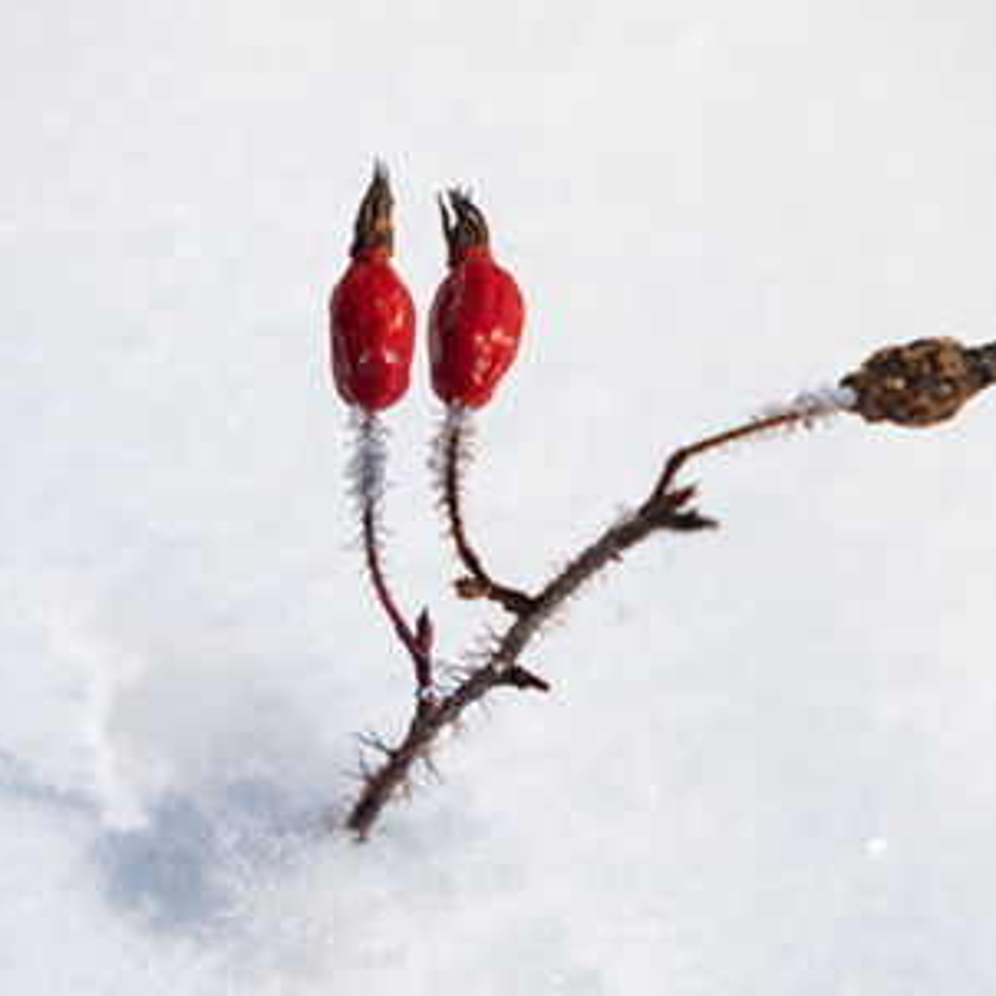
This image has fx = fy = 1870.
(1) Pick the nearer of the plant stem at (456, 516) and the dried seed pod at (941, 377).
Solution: dried seed pod
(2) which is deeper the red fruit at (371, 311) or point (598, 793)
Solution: point (598, 793)
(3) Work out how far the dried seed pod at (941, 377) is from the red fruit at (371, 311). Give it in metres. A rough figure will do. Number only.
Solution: 0.07
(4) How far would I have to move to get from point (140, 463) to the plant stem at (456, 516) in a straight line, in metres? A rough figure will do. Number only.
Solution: 0.11
